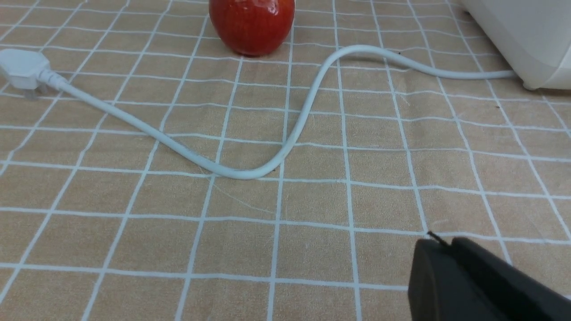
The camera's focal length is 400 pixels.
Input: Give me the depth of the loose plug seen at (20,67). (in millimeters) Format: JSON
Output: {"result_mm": 298}
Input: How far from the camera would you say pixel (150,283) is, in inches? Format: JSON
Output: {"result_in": 8.0}
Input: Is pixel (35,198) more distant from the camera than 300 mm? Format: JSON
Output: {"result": false}
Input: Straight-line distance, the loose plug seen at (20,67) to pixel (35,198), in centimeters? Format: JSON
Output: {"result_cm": 12.5}
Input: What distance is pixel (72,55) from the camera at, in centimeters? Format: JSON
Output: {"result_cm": 33.8}
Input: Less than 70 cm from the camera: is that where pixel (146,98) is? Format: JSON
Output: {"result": true}
